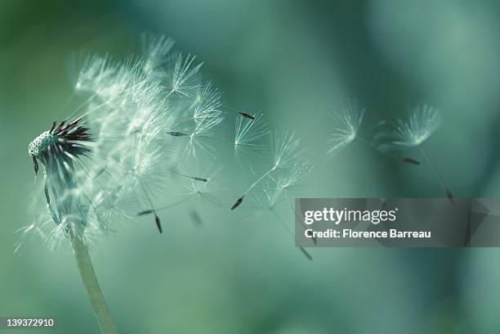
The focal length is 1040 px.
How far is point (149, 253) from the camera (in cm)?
24.6
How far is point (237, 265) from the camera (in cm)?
24.2
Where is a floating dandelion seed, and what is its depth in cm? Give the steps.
Pixel: (414, 137)
Edges: (406, 120), (452, 202)
Size in pixels = √((452 − 406)² + (202 − 120)²) = 94 px
True size ≈ 1.6 cm
Depth = focal length × true size ÷ size in pixels = 1040 × 1.6 ÷ 94 = 17.7 cm
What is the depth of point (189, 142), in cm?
16.2
